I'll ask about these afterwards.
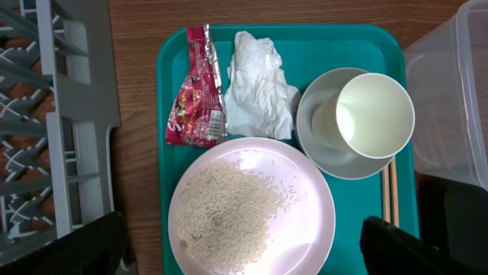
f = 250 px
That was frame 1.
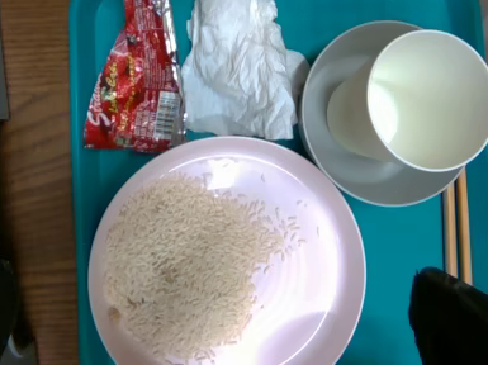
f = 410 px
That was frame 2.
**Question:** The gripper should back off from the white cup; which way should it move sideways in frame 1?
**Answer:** Left

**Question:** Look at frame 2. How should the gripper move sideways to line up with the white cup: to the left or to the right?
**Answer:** Right

